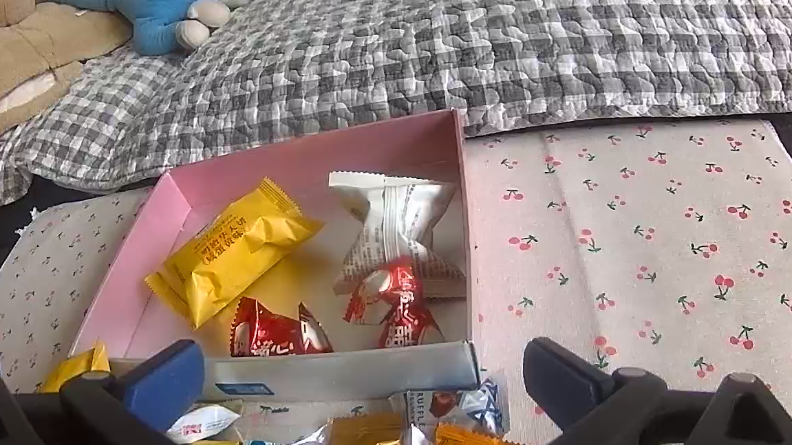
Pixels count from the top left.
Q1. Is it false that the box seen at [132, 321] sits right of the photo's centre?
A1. yes

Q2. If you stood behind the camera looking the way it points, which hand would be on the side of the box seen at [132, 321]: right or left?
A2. left

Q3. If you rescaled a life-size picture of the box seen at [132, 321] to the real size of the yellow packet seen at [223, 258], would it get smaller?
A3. yes

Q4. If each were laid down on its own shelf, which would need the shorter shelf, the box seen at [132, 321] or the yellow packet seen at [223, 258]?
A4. the yellow packet

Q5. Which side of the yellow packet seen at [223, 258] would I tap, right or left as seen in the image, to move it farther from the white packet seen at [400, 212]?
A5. right

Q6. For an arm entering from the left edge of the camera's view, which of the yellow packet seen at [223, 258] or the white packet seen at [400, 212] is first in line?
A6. the yellow packet

